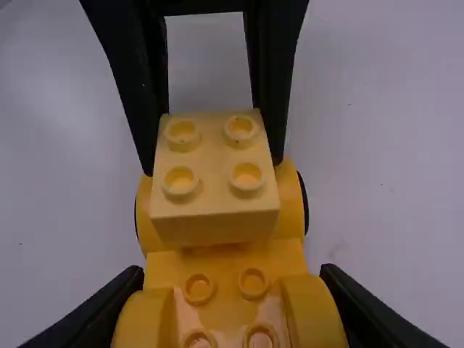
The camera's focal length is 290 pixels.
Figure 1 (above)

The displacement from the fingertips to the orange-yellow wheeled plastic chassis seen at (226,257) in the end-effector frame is 0.3cm to the left, 1.0cm up and 0.0cm forward.
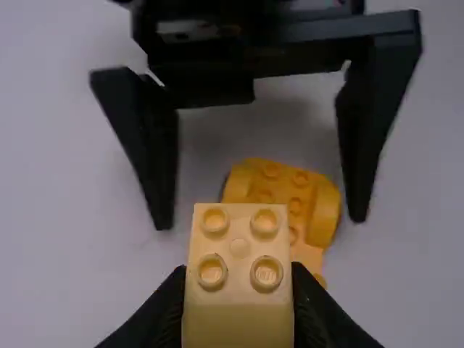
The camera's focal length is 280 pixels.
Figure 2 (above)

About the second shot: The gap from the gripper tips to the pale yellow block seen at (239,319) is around 1.7cm.
